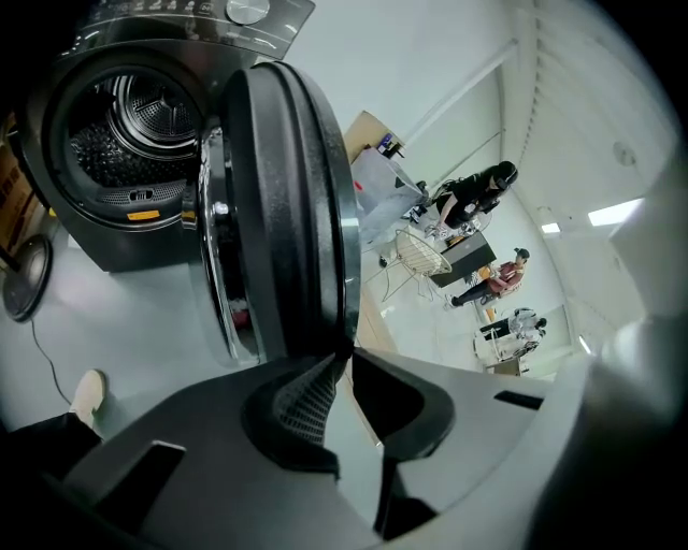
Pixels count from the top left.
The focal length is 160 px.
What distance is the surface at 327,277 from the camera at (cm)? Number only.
9.0

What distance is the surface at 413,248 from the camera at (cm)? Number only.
112.6

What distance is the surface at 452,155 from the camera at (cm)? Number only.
195.4

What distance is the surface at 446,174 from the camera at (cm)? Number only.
243.5

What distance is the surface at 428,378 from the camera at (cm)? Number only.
5.8

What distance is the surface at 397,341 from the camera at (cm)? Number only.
142.5

